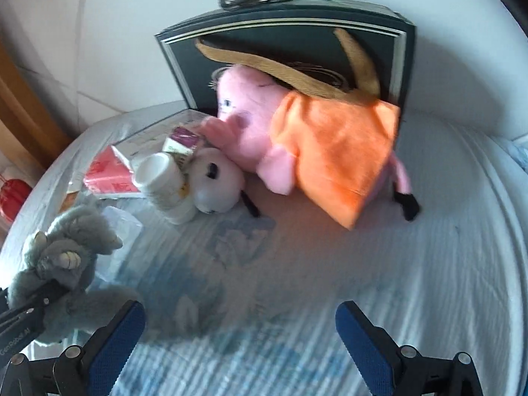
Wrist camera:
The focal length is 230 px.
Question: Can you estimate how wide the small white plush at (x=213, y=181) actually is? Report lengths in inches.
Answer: 2.5 inches

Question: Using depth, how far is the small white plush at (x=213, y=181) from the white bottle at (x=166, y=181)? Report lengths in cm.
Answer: 4.5 centimeters

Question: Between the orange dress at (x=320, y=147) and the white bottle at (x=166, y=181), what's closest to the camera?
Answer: The orange dress

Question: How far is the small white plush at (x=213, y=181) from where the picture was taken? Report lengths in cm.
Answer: 21.7 centimeters

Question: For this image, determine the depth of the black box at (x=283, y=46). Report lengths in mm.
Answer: 154 millimeters

